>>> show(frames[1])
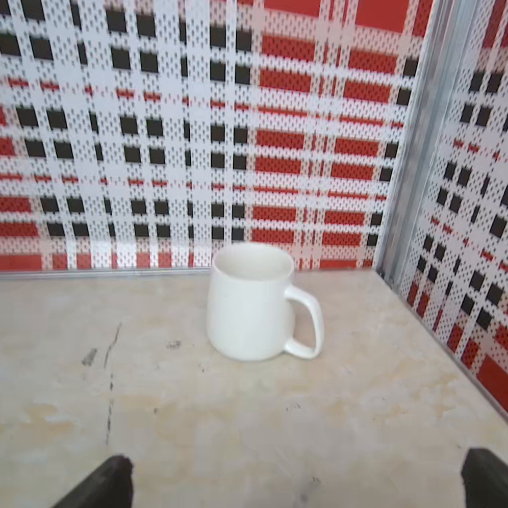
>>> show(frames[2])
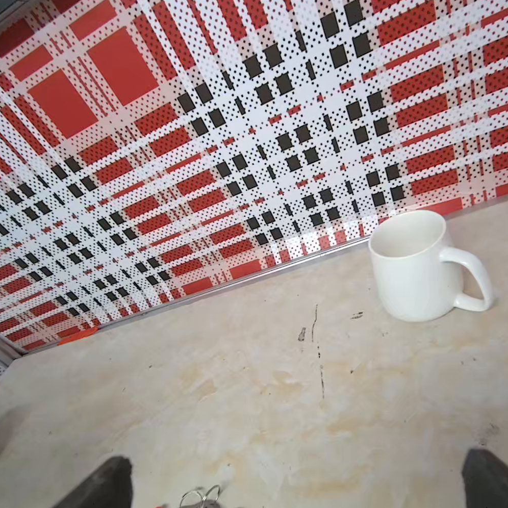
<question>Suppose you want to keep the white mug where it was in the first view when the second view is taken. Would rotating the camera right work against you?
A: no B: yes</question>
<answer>A</answer>
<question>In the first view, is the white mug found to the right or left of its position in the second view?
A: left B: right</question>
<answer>A</answer>
